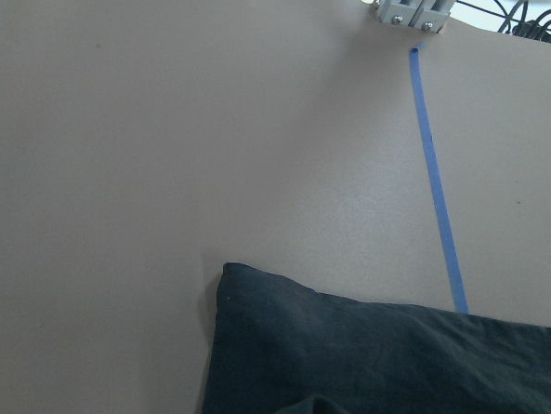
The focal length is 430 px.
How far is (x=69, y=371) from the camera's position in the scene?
0.235m

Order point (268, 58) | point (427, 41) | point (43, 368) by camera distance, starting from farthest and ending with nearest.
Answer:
point (427, 41) > point (268, 58) > point (43, 368)

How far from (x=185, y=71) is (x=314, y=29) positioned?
13.6 cm

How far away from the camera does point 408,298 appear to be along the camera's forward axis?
296 millimetres

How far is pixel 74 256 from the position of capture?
264 millimetres

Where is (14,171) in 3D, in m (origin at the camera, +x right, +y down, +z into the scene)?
(-0.171, -0.023, 0.282)

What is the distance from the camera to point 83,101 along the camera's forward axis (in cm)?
31.9

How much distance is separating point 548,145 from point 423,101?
12.5 centimetres

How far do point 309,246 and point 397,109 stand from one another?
0.530ft

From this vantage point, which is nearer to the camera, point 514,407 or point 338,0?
point 514,407

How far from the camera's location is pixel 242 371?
24.8cm

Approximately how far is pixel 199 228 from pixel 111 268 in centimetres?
6.0

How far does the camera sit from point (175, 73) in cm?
34.9

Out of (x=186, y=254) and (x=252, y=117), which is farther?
(x=252, y=117)

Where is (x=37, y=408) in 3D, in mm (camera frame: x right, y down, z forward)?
(-124, 105, 223)

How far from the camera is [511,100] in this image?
41.8cm

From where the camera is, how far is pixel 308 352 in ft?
0.835

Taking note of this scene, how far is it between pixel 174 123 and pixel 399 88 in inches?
8.08

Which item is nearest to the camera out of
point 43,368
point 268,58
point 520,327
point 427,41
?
point 43,368

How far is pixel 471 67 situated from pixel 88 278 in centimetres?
39.4

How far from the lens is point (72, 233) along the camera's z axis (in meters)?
0.271

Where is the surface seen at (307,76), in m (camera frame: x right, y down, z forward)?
(0.028, -0.114, 0.378)

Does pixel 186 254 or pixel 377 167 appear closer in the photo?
pixel 186 254
